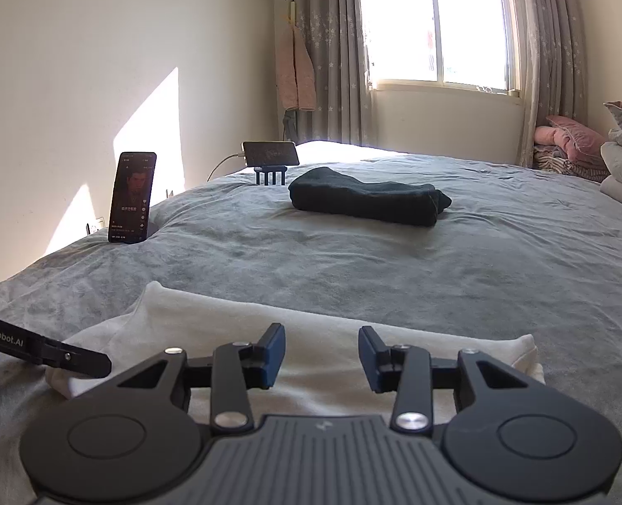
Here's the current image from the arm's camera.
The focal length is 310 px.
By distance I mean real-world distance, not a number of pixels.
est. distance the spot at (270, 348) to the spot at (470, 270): 31.8 centimeters
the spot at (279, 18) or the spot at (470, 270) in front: The spot at (470, 270)
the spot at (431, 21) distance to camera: 191.0 centimeters
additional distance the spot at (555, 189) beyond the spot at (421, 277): 48.1 centimeters
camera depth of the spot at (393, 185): 57.4 centimeters
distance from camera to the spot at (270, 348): 10.0 centimeters
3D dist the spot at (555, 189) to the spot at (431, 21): 204.8 centimeters
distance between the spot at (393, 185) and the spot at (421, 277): 29.1 centimeters
